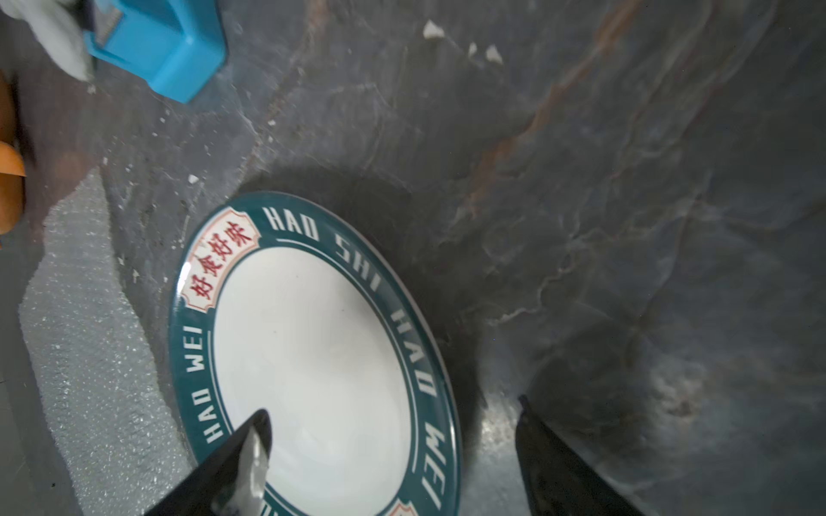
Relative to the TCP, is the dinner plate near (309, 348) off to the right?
no
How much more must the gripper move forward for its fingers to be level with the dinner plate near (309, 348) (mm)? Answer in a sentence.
The dinner plate near (309, 348) lies ahead of the gripper tips, along the gripper axis, by 46 mm.
